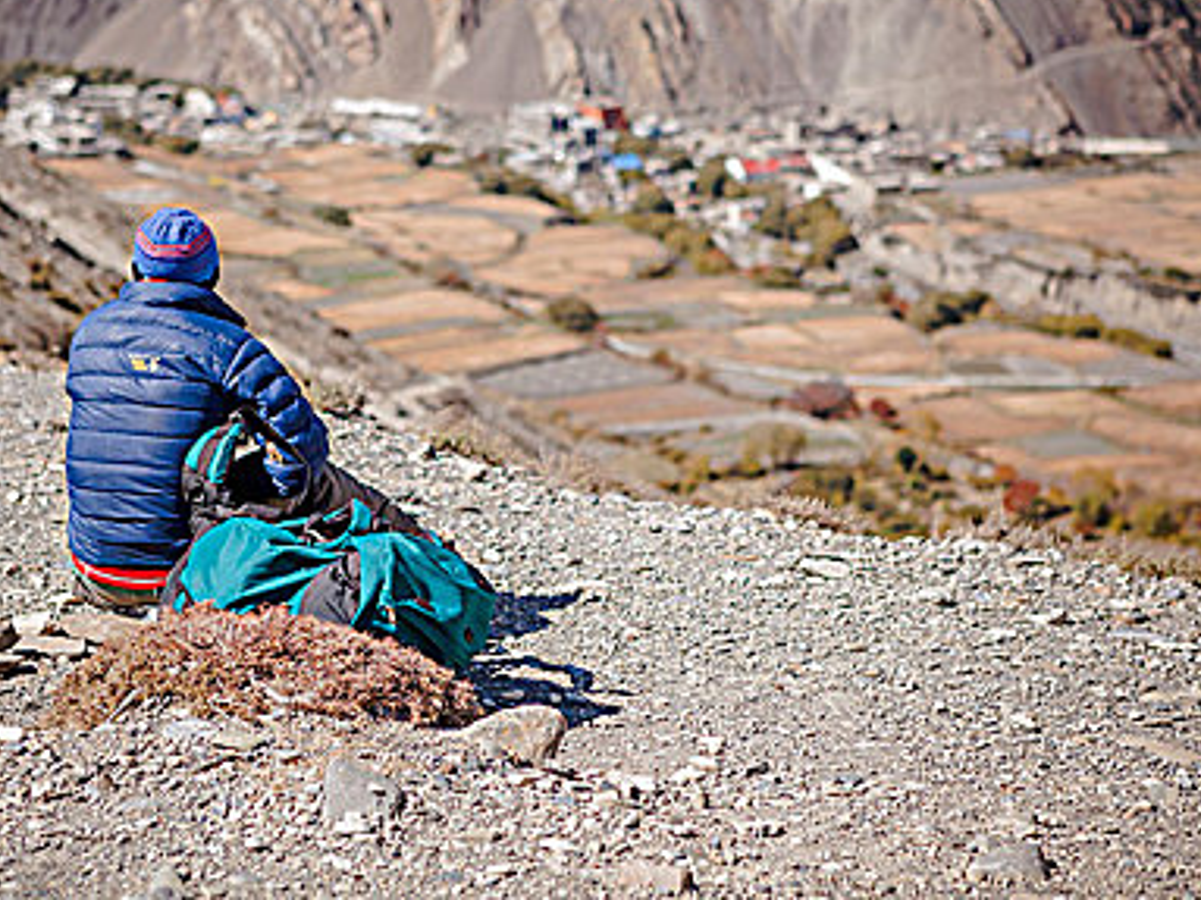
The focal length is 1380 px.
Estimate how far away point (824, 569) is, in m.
6.918
